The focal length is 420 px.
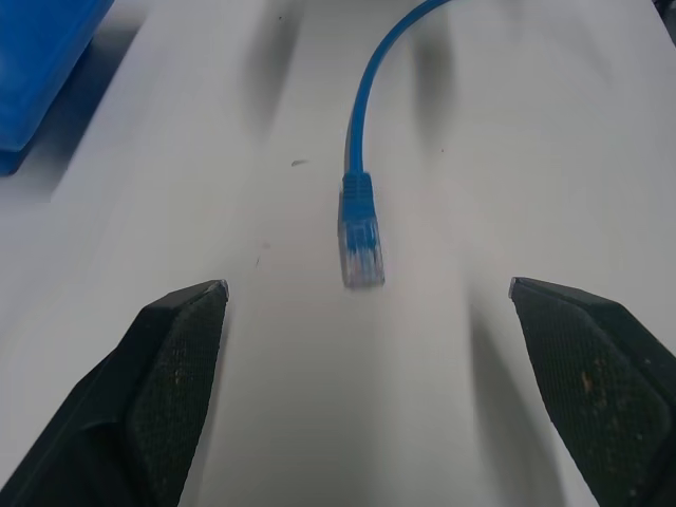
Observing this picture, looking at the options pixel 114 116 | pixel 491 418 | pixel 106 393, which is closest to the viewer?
pixel 106 393

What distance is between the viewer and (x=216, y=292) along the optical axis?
0.306 ft

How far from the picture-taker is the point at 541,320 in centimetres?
8.7

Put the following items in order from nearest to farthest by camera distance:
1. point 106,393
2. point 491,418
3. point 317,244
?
1. point 106,393
2. point 491,418
3. point 317,244

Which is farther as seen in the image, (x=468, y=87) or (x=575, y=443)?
(x=468, y=87)

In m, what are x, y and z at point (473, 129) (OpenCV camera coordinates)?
(0.052, -0.048, 0.160)

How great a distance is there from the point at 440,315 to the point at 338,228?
41mm

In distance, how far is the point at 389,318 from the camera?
0.388ft

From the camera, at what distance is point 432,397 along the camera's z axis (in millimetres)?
107

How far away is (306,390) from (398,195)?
0.230 feet

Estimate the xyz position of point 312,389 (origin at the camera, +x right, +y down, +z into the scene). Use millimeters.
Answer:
(-7, 35, 107)

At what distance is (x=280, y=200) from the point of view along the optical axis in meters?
0.141

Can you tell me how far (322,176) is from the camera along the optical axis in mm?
146

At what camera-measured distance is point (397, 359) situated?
112 mm

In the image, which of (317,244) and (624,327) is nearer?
(624,327)

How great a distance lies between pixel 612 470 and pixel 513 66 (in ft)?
0.552

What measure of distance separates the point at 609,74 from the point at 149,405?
21.2 centimetres

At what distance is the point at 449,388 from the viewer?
108mm

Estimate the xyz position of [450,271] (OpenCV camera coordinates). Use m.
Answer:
(0.034, 0.005, 0.125)

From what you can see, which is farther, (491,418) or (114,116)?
(114,116)

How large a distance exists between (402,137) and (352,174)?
2.9 cm

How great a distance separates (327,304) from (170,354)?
0.187 feet

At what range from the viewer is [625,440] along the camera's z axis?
6.2cm
